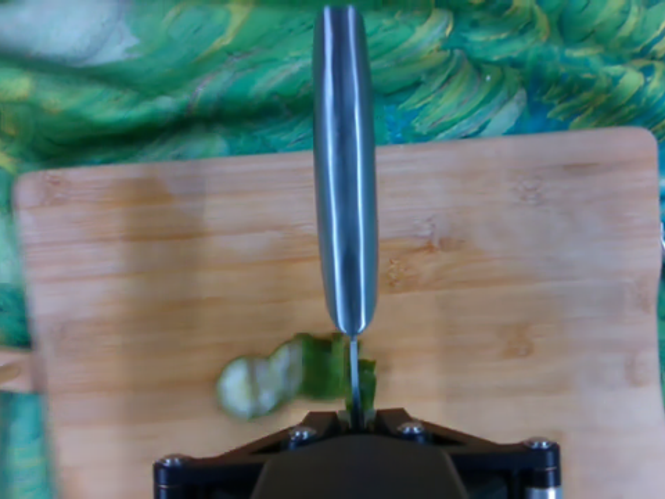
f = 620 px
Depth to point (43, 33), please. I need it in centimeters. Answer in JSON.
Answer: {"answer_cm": 34.1}
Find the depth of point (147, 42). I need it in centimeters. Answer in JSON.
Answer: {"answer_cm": 33.1}
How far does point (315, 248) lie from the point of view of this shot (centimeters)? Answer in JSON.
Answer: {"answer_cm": 33.0}
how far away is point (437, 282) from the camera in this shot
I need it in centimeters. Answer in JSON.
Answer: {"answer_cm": 32.7}
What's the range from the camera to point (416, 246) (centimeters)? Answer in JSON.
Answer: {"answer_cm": 32.6}
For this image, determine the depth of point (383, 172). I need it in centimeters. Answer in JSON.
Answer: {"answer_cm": 32.5}
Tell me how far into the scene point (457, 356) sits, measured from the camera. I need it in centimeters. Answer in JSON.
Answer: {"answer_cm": 32.9}
